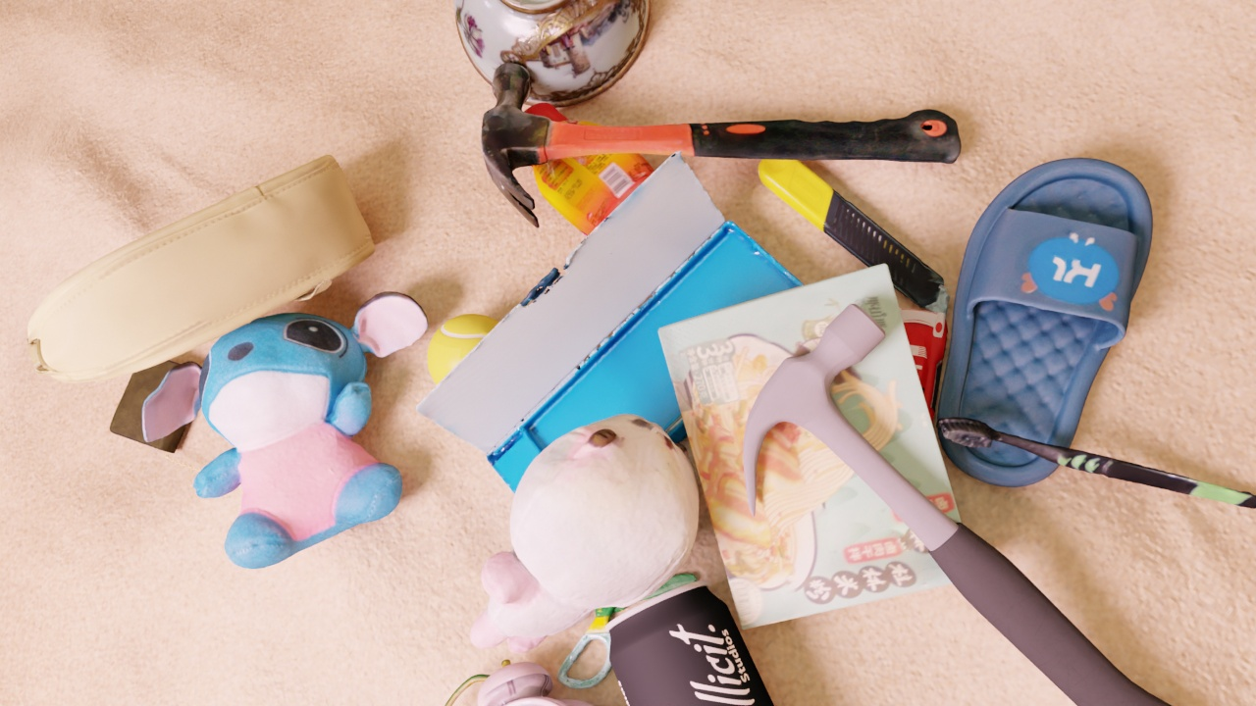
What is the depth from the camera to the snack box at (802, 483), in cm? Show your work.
Edges: (772, 294), (860, 603)
Actual span across the view ~ 19.8 cm
Span in pixels = sqrt((860 - 772)**2 + (603 - 294)**2) = 321 px
Focal length ~ 900 px
Distance = focal length * actual span / span in pixels = 900 * 19.8 / 321 = 55.5 cm
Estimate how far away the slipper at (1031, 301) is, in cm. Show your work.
Edges: (1089, 158), (994, 485)
Actual span across the view ~ 20.8 cm
Span in pixels = sqrt((1089 - 994)**2 + (485 - 158)**2) = 341 px
Distance = focal length * actual span / span in pixels = 900 * 20.8 / 341 = 54.9 cm
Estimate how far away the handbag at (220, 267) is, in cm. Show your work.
Edges: (30, 350), (356, 204)
Actual span across the view ~ 27.1 cm
Span in pixels = sqrt((356 - 30)**2 + (350 - 204)**2) = 357 px
Distance = focal length * actual span / span in pixels = 900 * 27.1 / 357 = 68.3 cm
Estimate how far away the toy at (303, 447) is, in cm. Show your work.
Edges: (412, 298), (234, 563)
Actual span across the view ~ 23.9 cm
Span in pixels = sqrt((412 - 234)**2 + (563 - 298)**2) = 319 px
Distance = focal length * actual span / span in pixels = 900 * 23.9 / 319 = 67.4 cm
